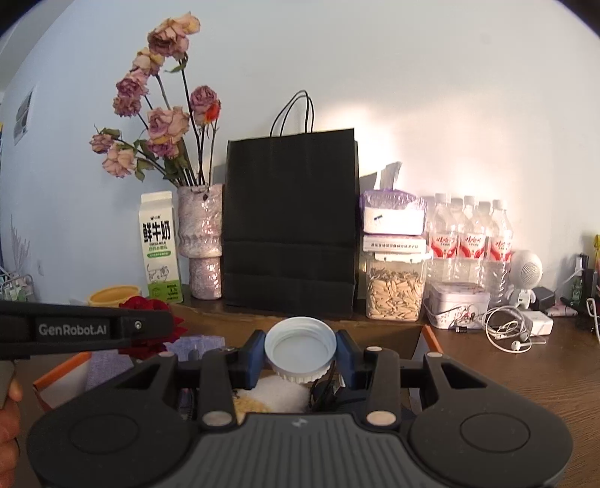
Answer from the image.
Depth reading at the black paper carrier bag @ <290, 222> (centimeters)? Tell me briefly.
The depth is 48.3 centimetres.
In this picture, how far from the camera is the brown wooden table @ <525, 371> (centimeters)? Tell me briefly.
The depth is 26.5 centimetres.
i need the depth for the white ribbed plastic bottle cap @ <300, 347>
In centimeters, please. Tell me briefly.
Looks like 13.8 centimetres.
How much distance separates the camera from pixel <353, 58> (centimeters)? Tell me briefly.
The camera is 46.6 centimetres from pixel <353, 58>.
